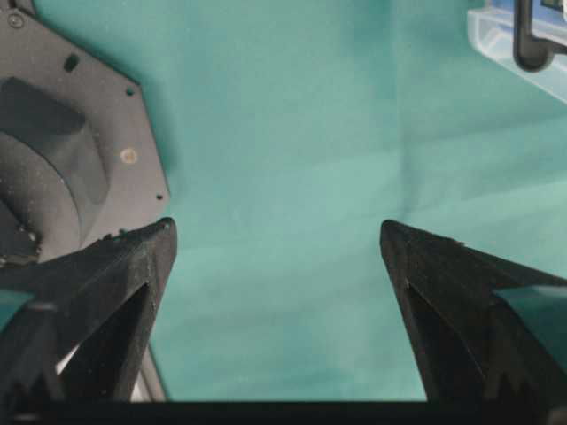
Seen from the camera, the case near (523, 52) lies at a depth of 31.2 cm.
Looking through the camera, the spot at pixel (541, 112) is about 44.0 cm away.
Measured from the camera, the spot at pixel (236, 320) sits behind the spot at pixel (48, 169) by 15.1 cm.
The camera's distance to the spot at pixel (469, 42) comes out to 40.8 cm.
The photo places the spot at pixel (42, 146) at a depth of 36.3 cm.
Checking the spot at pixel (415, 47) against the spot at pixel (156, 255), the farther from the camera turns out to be the spot at pixel (415, 47).
